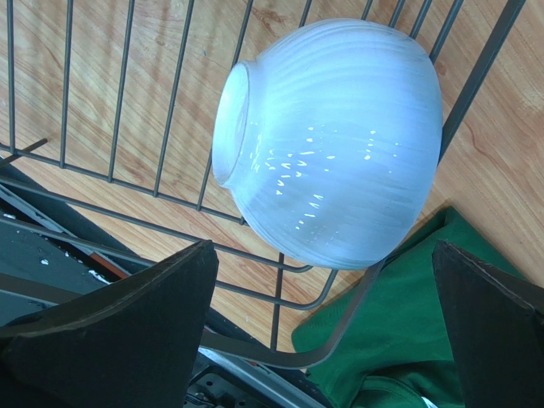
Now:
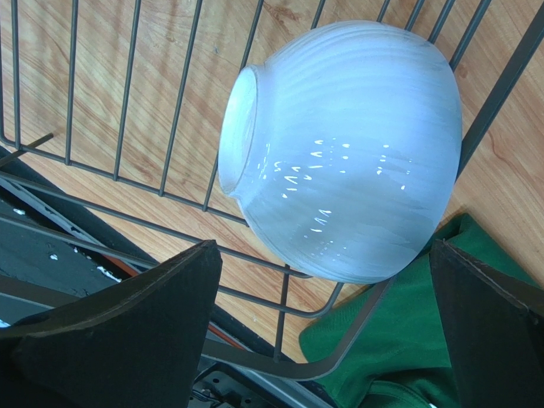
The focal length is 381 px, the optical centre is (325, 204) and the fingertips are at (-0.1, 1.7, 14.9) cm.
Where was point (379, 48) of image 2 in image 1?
[364, 41]
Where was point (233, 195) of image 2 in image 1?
[227, 185]
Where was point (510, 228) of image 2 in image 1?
[493, 221]
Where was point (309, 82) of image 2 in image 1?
[298, 73]
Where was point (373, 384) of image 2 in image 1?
[366, 379]
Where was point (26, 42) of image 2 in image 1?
[17, 48]
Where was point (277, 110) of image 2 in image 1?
[268, 102]
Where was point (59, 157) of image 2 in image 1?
[53, 161]
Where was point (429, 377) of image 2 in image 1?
[420, 371]
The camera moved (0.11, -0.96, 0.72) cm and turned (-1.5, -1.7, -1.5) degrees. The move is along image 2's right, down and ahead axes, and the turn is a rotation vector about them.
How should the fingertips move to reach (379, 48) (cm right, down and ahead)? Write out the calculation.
In image 1: (364, 41)
Lens distortion: small
With the camera's turn undone = (364, 41) rotated by (1.5, 1.7, 1.5) degrees = (380, 30)
Disparity in y = 30 - 48 = -18 px
Pixels from centre = 30 - 204 = -174 px
Depth = (focal length * move down - pixels from centre * move ahead) / disparity = (381 * (-0.96) - (-174) * 0.72) / (-18) = (-365.76 - (-125.28)) / (-18) = -240.48 / (-18) = 13.4 cm
Right of the camera = (x - centre x) * depth / focal length = (379 - 325) * 13.4 / 381 = 1.9 cm
Down from the camera = (y - centre y) * depth / focal length = (48 - 204) * 13.4 / 381 = -5.5 cm
Offset = (right, down, depth) - fingertips = (1.9, -5.5, 13.4) - (-0.1, 1.7, 14.9) = (2.0, -7.2, -1.5) cm
Between the fingers? no
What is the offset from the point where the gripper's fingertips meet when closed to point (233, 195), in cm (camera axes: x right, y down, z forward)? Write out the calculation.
In image 1: (227, 185)
Lens distortion: small
With the camera's turn undone = (227, 185) rotated by (1.5, 1.7, 1.5) degrees = (239, 173)
Disparity in y = 173 - 195 = -22 px
Pixels from centre = 173 - 204 = -31 px
Depth = (focal length * move down - pixels from centre * move ahead) / disparity = (381 * (-0.96) - (-31) * 0.72) / (-22) = (-365.76 - (-22.32)) / (-22) = -343.44 / (-22) = 15.6 cm
Right of the camera = (x - centre x) * depth / focal length = (233 - 325) * 15.6 / 381 = -3.8 cm
Down from the camera = (y - centre y) * depth / focal length = (195 - 204) * 15.6 / 381 = -0.4 cm
Offset = (right, down, depth) - fingertips = (-3.8, -0.4, 15.6) - (-0.1, 1.7, 14.9) = (-3.7, -2.1, 0.7) cm
Between the fingers? no
